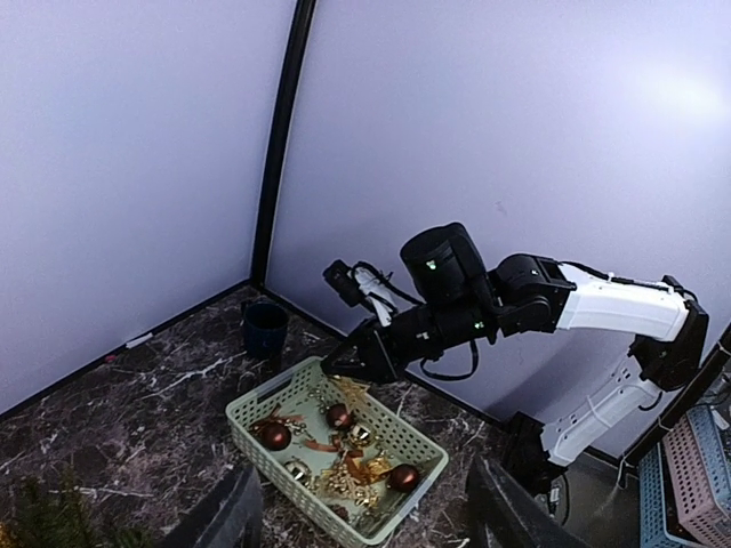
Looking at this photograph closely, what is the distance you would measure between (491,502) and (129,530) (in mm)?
561

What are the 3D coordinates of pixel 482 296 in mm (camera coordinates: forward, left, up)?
(372, -125, -20)

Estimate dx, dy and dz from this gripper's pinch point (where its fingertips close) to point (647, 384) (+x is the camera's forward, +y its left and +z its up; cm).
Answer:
(30.5, -37.5, -8.7)

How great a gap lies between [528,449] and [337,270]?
41.3cm

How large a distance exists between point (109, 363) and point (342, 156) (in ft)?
2.051

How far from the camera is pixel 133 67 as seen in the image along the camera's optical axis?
1.560 ft

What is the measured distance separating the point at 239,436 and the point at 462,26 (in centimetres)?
76.4

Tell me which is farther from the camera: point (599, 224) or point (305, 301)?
point (305, 301)

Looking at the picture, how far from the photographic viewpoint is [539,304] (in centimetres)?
34.5

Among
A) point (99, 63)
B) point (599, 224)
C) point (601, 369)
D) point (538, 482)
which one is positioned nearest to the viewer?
point (99, 63)

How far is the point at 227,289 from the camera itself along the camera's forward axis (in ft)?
3.118

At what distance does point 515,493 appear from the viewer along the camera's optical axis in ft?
0.232

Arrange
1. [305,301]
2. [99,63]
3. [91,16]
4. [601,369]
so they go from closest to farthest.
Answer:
[91,16]
[99,63]
[601,369]
[305,301]

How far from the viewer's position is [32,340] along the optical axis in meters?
0.501

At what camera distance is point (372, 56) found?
0.673 m

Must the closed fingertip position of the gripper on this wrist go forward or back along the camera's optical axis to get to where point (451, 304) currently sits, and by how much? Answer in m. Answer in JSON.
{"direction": "forward", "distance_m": 0.300}

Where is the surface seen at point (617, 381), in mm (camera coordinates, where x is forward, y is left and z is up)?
(441, -358, -145)

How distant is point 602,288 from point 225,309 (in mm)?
749

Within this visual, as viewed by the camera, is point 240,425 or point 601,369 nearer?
point 240,425

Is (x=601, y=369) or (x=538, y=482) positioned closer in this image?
(x=538, y=482)

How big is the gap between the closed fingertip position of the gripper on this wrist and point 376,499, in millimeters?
534

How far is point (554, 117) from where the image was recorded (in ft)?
1.812

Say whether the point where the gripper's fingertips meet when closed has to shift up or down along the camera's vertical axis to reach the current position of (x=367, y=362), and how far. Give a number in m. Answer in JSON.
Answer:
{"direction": "down", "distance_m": 0.041}

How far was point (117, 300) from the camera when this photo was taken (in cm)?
65.2

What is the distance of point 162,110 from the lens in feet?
1.854

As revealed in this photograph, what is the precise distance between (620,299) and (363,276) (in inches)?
11.36

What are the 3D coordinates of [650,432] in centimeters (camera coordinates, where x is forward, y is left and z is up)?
(60.9, -61.3, -32.6)
